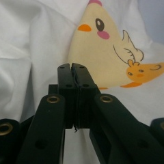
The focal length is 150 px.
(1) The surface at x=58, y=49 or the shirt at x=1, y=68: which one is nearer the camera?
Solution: shirt at x=1, y=68
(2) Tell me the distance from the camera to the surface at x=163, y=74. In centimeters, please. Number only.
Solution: 15.5
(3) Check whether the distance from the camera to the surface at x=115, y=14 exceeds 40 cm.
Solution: No
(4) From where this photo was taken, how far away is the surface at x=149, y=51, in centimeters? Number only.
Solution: 17.3
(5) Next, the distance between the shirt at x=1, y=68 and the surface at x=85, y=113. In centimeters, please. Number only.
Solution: 6.5
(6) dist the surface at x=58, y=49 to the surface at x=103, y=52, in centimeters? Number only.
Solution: 4.9
